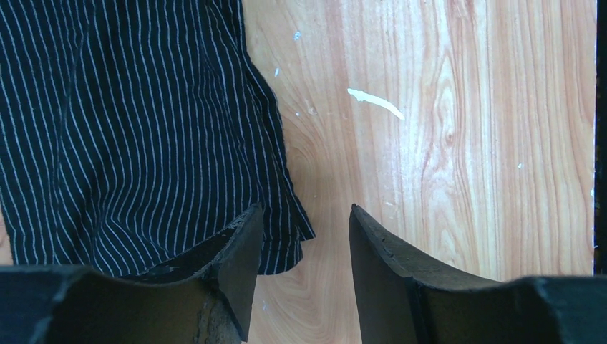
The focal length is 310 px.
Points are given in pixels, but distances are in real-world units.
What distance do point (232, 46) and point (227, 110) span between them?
0.032 metres

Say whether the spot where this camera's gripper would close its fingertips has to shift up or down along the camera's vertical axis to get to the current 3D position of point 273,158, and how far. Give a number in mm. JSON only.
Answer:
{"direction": "up", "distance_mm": 27}

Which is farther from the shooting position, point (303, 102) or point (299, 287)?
point (299, 287)

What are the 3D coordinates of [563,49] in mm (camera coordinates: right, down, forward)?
(128, -63, 154)

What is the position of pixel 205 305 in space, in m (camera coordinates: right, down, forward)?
(-0.021, 0.027, 0.063)

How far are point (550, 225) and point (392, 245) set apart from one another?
13.7 centimetres

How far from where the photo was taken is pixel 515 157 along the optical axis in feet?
0.550

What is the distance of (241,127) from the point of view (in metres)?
0.153

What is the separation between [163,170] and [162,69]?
2.14 inches

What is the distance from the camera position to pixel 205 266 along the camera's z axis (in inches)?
3.01

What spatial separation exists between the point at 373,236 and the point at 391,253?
15mm

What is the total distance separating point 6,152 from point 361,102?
0.649ft

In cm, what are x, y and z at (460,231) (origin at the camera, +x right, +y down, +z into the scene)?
(8.8, 3.3, 17.9)

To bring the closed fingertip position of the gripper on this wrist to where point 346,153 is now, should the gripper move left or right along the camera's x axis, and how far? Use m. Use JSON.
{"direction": "right", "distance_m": 0.023}

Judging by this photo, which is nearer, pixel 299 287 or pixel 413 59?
pixel 413 59

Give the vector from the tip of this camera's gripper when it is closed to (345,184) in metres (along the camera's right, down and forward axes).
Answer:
(0.022, -0.012, 0.029)

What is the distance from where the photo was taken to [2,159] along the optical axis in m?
0.170

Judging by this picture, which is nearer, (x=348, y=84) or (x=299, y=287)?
(x=348, y=84)

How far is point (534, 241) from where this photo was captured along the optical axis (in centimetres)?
17.7

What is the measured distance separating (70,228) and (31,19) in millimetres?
113

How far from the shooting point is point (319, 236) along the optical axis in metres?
0.186

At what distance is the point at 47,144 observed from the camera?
172 mm

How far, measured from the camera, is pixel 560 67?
0.512ft

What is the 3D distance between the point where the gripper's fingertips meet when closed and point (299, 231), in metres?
0.029

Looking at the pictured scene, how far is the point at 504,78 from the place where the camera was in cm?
15.9
